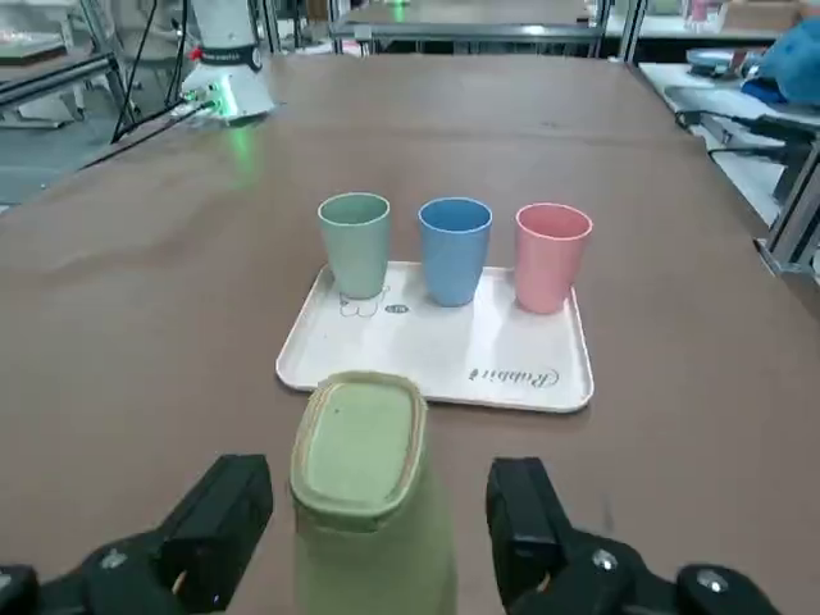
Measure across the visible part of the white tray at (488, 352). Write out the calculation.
Physical size ≈ 30.9 cm
Edge pixels: (297, 319), (585, 346)
Size in pixels = sqrt((585 - 297)^2 + (346 - 319)^2) = 289 px
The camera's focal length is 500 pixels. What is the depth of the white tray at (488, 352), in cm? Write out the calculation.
Distance from the camera = focal length * physical size / size in pixels = 500 * 30.9 / 289 = 53.5 cm
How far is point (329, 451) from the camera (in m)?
0.147
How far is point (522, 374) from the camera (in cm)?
48.5
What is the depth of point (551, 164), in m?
0.900
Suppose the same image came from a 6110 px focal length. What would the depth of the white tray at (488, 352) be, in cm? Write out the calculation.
Distance from the camera = focal length * physical size / size in pixels = 6110 * 30.9 / 289 = 653.3 cm
